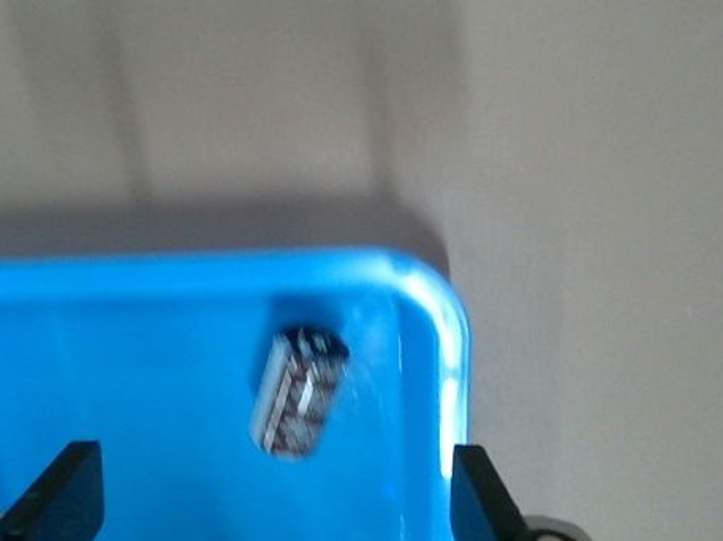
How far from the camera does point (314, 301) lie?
251 millimetres

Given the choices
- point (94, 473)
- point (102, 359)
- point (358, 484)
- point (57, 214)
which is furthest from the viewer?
point (358, 484)

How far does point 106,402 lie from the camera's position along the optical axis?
0.27 meters

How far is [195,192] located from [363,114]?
0.237 feet

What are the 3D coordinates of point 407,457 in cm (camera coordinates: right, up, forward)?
(1.9, -8.1, 27.3)

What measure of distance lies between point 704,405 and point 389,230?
156 mm

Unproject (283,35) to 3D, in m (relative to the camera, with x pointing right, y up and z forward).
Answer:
(-0.028, 0.085, 0.216)

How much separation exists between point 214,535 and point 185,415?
6.8 cm

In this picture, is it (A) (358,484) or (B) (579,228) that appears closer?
(B) (579,228)

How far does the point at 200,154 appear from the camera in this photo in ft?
0.76

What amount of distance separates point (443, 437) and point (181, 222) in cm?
13.2

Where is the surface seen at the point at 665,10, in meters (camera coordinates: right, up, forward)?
(0.104, 0.090, 0.215)

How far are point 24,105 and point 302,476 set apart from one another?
0.648ft

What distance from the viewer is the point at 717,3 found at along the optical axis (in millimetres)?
214

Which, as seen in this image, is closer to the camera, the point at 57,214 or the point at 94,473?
the point at 94,473

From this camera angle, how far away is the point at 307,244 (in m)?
0.25

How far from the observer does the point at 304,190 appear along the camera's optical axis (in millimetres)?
238

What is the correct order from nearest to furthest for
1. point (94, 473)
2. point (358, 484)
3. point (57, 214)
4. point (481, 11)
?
point (94, 473) → point (481, 11) → point (57, 214) → point (358, 484)

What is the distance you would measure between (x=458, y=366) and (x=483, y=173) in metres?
0.07

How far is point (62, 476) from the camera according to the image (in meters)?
0.13

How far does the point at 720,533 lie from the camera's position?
0.978 ft

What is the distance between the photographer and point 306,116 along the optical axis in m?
0.23

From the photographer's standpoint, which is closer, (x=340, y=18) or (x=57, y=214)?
(x=340, y=18)
